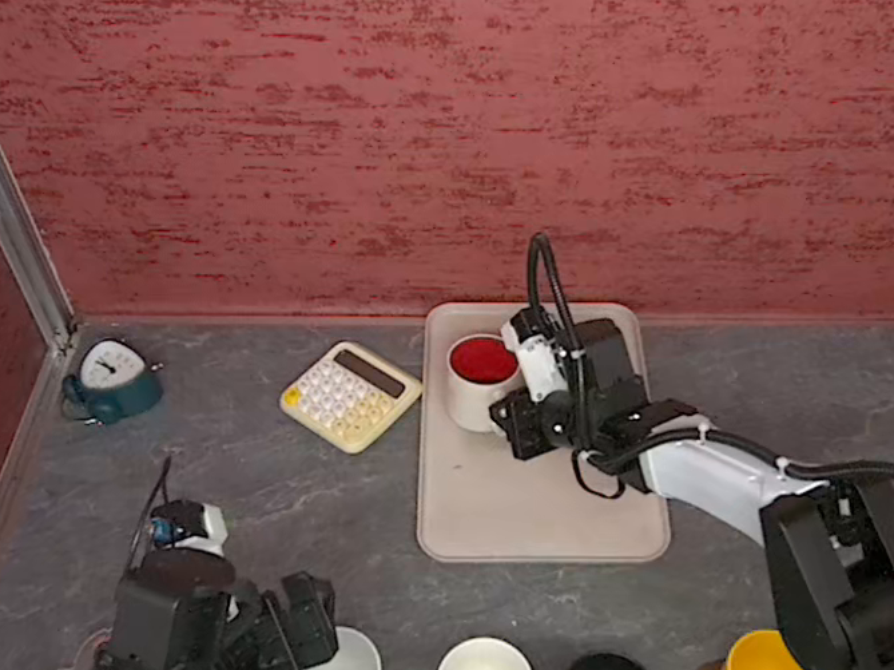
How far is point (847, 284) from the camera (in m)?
1.213
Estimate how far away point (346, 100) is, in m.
1.018
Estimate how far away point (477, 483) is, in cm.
109.2
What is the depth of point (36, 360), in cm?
126.7
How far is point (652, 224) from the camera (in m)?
1.144
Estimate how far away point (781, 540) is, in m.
0.639
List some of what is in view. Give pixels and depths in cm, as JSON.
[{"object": "yellow calculator", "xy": [350, 395], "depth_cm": 114.1}, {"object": "teal kitchen timer", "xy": [114, 384], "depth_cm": 112.1}]
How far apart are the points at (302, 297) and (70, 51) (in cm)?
39.2
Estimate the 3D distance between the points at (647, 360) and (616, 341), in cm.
32.6
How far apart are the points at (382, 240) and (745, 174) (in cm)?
42.8
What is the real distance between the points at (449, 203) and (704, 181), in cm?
29.1
